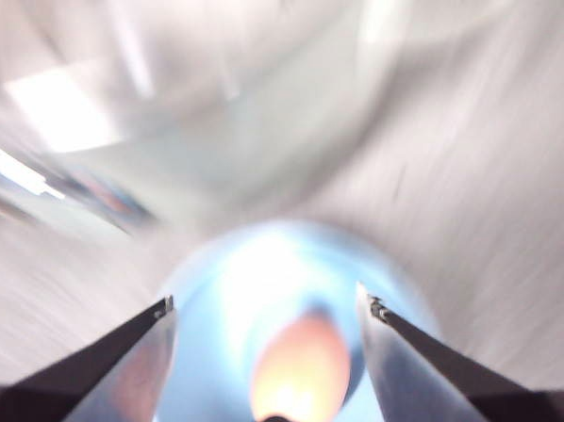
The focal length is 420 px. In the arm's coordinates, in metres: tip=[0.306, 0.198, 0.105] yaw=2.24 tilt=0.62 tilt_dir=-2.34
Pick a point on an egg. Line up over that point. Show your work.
Egg: at (300, 372)
Where the gripper would land: (280, 313)
Gap right in the picture ~ 0.009 m
Gap up in the picture ~ -0.024 m
Picture right, in the arm's axes = (cos(yaw), sin(yaw)) = (cos(2.24), sin(2.24)) = (-0.620, 0.784)
Picture up, in the arm's axes = (-sin(yaw), cos(yaw)) = (-0.784, -0.620)
Move = gap right * picture right + gap up * picture up = 0.009 * (-0.620, 0.784) + (-0.024) * (-0.784, -0.620) = (0.013, 0.022) m
Target = tip + move = (0.306, 0.198) + (0.013, 0.022) = (0.319, 0.220) m
Length of the move = sqrt(0.013**2 + 0.022**2) = 0.026 m
Already lined up (within 0.02 m)? 0.026 >= 0.02, so no
